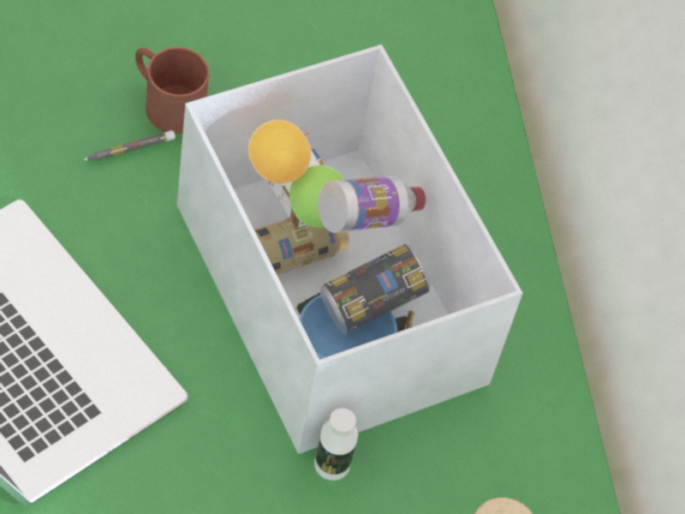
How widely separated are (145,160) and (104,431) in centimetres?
40.1

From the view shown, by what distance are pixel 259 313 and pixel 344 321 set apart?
108mm

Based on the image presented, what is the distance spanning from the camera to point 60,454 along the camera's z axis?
2433 mm

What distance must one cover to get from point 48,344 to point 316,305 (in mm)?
329

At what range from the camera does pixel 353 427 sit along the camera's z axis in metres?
2.38

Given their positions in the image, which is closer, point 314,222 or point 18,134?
point 314,222

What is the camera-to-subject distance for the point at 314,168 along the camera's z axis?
2503 mm

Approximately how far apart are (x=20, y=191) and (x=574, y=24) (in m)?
0.73

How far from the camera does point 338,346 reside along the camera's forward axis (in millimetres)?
2529

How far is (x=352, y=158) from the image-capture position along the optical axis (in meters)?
2.71

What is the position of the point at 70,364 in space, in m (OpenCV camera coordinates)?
(-0.327, 0.129, 2.498)

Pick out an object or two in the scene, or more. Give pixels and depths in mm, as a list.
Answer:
- mug (172, 85): 2744 mm
- marker (132, 146): 2678 mm

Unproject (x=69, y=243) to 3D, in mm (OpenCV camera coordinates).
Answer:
(-342, -17, 2601)

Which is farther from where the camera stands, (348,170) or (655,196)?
(348,170)

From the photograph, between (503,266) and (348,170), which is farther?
(348,170)

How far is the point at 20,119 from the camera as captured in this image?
269.3 cm

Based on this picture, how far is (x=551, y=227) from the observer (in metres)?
2.81

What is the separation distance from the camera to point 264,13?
2831 mm
